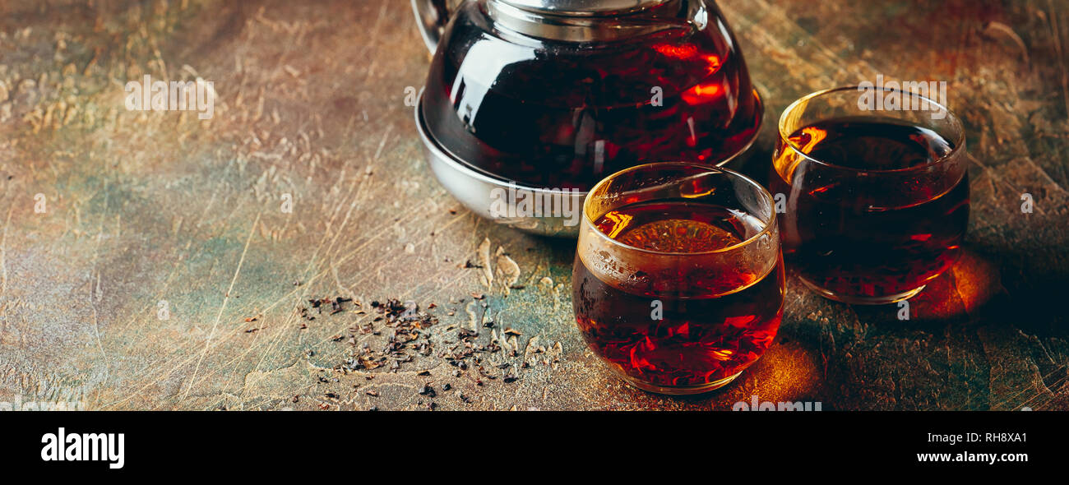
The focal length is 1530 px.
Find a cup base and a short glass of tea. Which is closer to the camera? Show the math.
Cup base: at (861, 298), depth ≈ 59.1 cm
Short glass of tea: at (679, 275), depth ≈ 51.4 cm
Depths: 51.4 < 59.1
Answer: short glass of tea
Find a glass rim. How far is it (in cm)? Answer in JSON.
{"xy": [673, 253], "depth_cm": 51.0}
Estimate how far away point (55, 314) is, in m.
0.606
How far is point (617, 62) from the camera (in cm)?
59.1
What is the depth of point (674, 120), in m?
0.598
